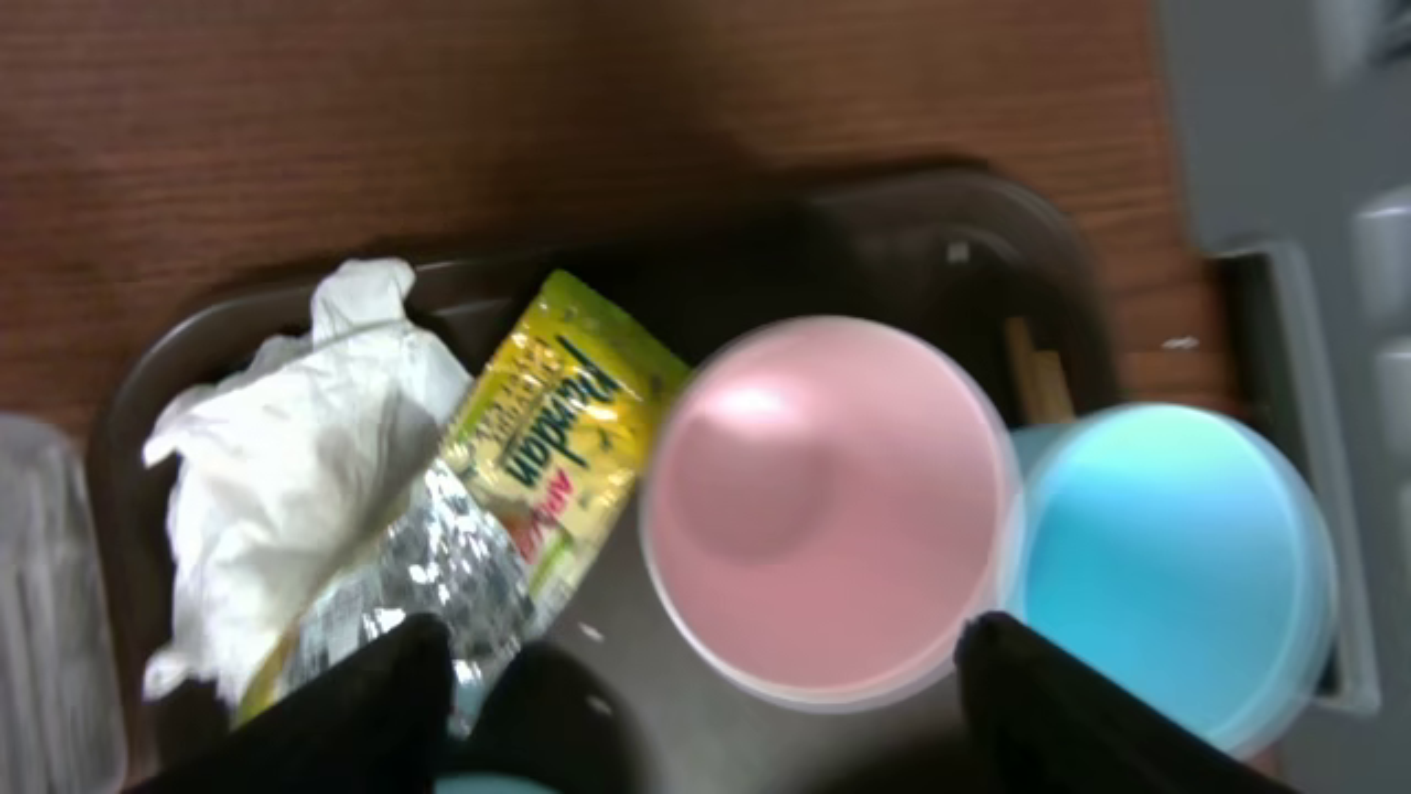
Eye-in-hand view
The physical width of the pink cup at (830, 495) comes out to 7.3 centimeters.
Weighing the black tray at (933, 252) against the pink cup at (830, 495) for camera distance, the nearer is the pink cup.
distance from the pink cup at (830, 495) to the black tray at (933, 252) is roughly 10.8 centimeters
